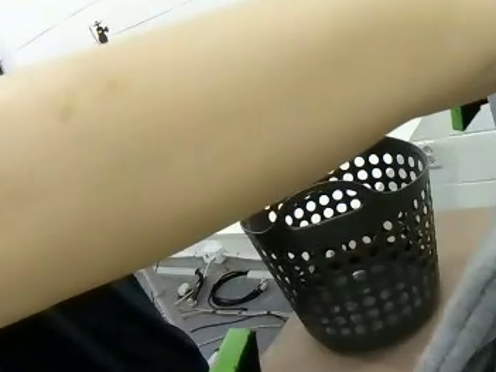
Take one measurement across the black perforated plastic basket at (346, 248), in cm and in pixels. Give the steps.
True size ≈ 19.6 cm
Opposite edges: (288, 299), (432, 216)
Size in the image = √((432 − 288)² + (299 − 216)²) = 166 px
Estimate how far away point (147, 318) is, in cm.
55.2
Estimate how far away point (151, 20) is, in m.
2.03
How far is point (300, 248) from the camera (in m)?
0.52
